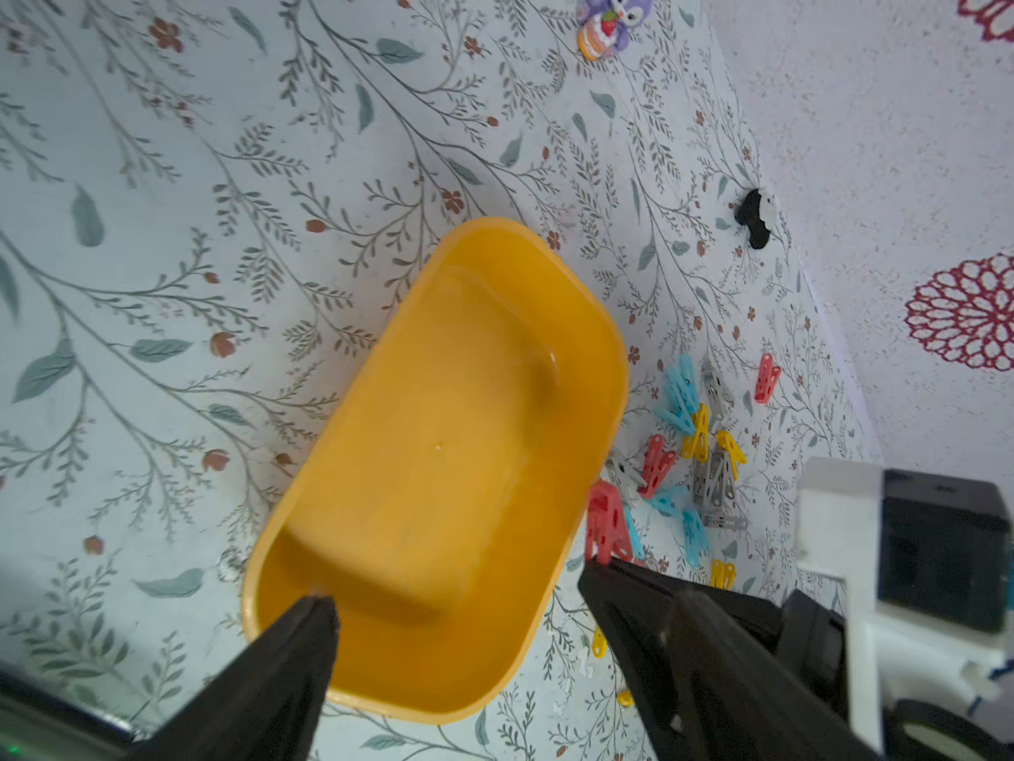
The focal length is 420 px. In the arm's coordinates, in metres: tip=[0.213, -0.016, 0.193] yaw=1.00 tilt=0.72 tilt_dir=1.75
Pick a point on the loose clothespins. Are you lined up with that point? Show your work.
Loose clothespins: pixel (692, 448)
Spot straight below the gripper: (346, 471)
Error right in the image: about 0.337 m
Error up in the image: about -0.019 m (as if seen from straight overhead; perspective puts the point's pixel above the landing spot)
Image right, in the arm's axes = (cos(yaw), sin(yaw)) = (cos(1.00), sin(1.00)) = (0.540, 0.841)
Image up, in the arm's axes = (-sin(yaw), cos(yaw)) = (-0.841, 0.540)
Move = error right * image right + error up * image up = 0.337 * (0.540, 0.841) + (-0.019) * (-0.841, 0.540) = (0.198, 0.273) m
Target = tip + move = (0.213, -0.016) + (0.198, 0.273) = (0.411, 0.257) m
Length of the move = sqrt(0.198^2 + 0.273^2) = 0.337 m
Lined up (within 0.02 m)? 0.337 >= 0.02, so no
